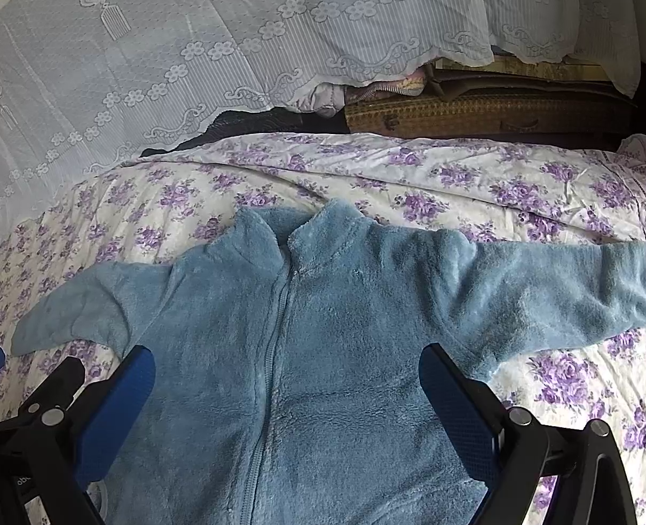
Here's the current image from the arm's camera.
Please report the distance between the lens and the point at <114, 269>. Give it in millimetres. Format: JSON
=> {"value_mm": 360}
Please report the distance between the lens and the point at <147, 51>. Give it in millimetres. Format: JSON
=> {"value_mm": 489}
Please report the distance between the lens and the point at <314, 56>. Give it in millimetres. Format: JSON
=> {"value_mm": 509}
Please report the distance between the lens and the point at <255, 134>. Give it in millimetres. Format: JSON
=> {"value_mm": 574}
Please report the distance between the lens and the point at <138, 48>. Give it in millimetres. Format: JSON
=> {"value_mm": 480}
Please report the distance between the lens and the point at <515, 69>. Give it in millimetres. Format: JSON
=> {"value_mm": 460}
